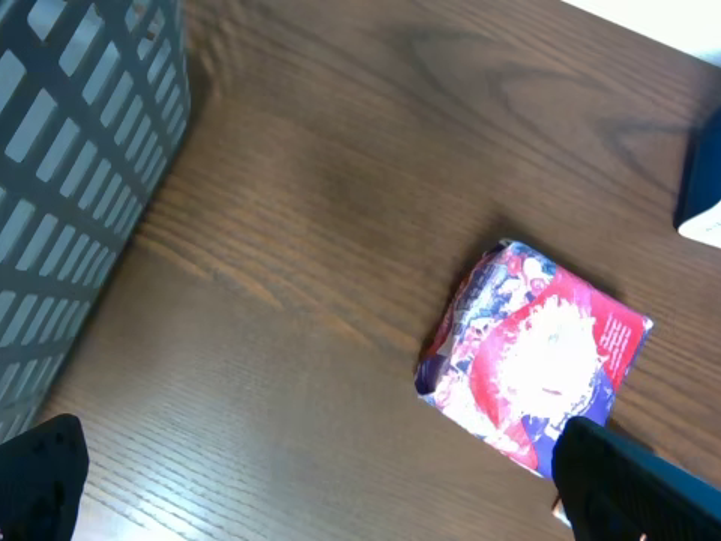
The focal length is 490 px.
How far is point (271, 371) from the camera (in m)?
0.37
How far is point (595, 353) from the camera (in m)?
0.33
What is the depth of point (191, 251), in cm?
38.2
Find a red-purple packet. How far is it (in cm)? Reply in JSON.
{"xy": [530, 355], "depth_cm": 32.2}
